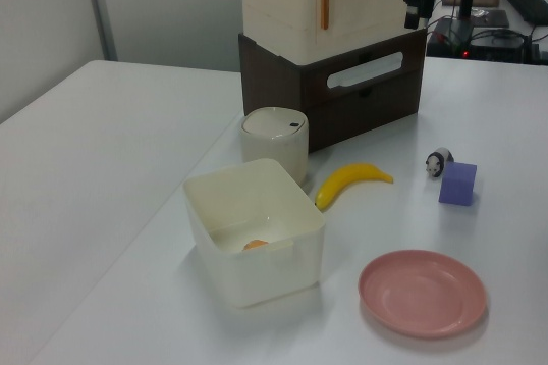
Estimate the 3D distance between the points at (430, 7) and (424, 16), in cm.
1.9
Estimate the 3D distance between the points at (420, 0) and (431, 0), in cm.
11.4
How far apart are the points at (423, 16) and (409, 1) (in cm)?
12.6
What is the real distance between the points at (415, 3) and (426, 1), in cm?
11.7
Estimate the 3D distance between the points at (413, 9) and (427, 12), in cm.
10.2
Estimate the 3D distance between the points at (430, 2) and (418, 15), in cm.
9.3
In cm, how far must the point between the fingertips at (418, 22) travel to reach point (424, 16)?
4.3
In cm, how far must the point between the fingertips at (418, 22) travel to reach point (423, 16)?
4.3
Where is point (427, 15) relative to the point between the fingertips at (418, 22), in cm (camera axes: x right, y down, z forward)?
2.4, -2.2, 2.9
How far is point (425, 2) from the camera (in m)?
1.093
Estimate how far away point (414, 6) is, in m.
1.006
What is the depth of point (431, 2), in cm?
108.8
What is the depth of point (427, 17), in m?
1.103
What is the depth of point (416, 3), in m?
0.989
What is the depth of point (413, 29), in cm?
103.2
